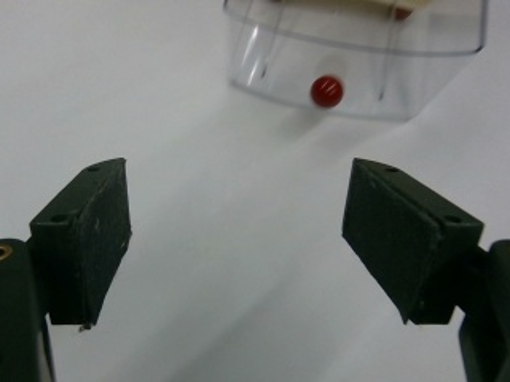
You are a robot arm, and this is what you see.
Seen from the camera, the small red knob at x=327, y=89 lies at a depth of 0.18 metres.
